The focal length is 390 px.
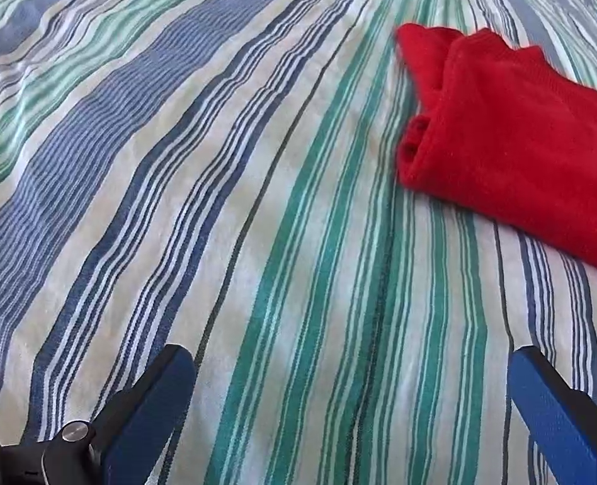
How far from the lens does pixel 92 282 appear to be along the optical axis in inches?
5.88

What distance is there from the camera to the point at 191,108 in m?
0.214

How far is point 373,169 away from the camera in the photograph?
0.205 meters

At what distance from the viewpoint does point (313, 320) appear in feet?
0.504

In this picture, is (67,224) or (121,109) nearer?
(67,224)

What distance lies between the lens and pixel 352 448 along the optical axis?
0.128 m

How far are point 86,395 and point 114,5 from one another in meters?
0.328

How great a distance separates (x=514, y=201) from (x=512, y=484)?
0.147 metres

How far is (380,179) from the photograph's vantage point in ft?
0.662

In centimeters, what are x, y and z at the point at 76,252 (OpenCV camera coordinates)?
(-10.1, 0.5, 15.6)

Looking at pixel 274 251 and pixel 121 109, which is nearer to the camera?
pixel 274 251

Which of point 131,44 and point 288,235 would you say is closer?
point 288,235

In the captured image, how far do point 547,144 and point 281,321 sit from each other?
0.212 meters

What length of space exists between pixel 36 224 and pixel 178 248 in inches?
3.06

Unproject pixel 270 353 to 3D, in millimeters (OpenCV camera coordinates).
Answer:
(-11, 42, 145)

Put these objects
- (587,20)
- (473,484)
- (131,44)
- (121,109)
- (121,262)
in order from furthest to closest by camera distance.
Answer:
(587,20)
(131,44)
(121,109)
(121,262)
(473,484)

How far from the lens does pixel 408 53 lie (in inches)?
10.49

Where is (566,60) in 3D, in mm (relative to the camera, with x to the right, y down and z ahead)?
(343, -243, 378)

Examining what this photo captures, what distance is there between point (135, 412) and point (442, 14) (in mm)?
468

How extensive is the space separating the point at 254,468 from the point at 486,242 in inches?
6.16

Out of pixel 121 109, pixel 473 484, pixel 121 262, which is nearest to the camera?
pixel 473 484

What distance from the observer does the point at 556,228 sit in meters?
0.188

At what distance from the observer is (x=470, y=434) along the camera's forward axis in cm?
13.2
